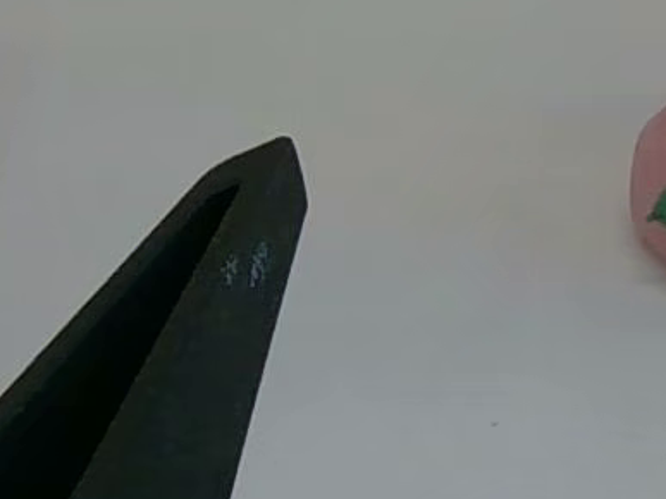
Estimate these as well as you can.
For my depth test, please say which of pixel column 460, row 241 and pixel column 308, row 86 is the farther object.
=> pixel column 308, row 86
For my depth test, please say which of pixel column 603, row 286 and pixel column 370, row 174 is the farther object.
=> pixel column 370, row 174
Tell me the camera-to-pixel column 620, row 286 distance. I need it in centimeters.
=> 32.9
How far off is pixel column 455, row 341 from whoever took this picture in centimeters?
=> 32.7
